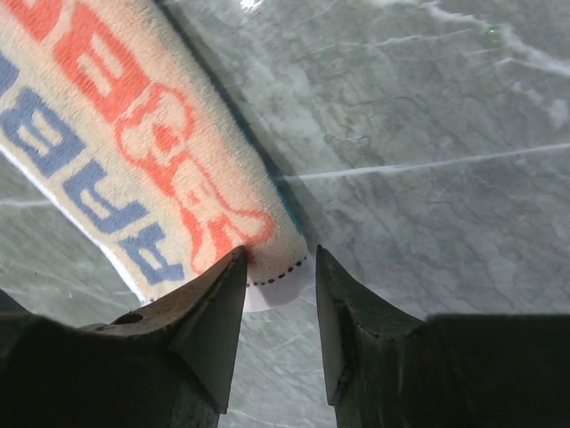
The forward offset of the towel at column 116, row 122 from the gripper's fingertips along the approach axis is 4 cm.
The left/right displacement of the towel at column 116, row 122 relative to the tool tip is 7 cm to the left.
